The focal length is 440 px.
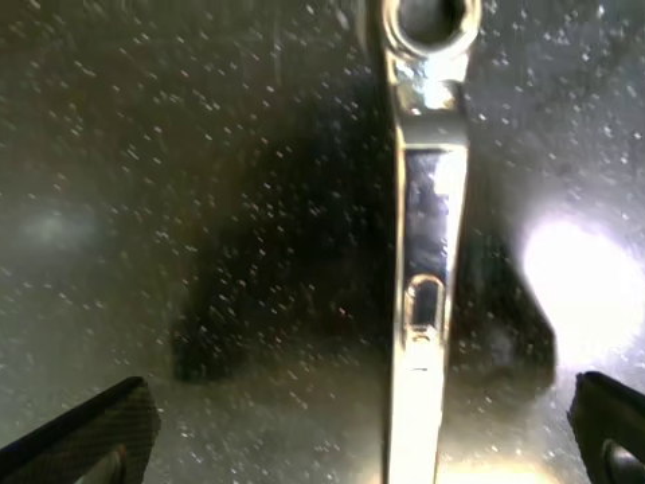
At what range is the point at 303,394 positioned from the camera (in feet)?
0.359

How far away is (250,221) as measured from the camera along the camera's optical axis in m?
0.101

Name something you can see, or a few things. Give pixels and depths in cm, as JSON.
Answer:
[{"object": "silver combination wrench", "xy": [419, 269], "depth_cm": 9.5}]

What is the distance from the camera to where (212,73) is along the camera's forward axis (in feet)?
0.311

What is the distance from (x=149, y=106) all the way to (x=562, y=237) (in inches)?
3.80

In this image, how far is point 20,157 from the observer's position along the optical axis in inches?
4.06

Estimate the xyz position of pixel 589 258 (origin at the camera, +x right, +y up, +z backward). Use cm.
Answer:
(6.2, -0.4, -9.6)

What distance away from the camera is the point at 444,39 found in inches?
3.39

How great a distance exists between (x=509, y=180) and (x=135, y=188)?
0.277ft

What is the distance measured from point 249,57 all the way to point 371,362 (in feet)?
0.246

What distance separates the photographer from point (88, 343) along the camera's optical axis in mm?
112

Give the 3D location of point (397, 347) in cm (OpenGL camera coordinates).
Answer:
(1.8, -2.5, -10.1)

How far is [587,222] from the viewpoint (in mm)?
94

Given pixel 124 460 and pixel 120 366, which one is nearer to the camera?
pixel 124 460

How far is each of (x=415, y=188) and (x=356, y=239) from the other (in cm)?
1.8

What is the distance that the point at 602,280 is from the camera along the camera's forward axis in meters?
0.096
